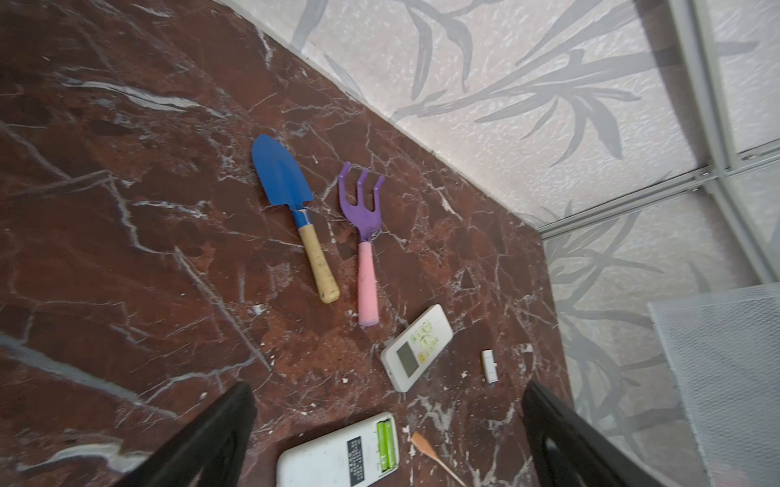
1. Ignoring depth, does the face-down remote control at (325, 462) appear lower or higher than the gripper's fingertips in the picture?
The face-down remote control at (325, 462) is lower in the picture.
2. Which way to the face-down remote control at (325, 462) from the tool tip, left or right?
The side of the gripper that the face-down remote control at (325, 462) is on is the left.
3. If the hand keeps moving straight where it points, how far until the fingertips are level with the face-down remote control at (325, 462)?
Along the tool axis, the face-down remote control at (325, 462) sits beyond the tool tip by 85mm.
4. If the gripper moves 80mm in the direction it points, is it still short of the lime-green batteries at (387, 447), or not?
Yes
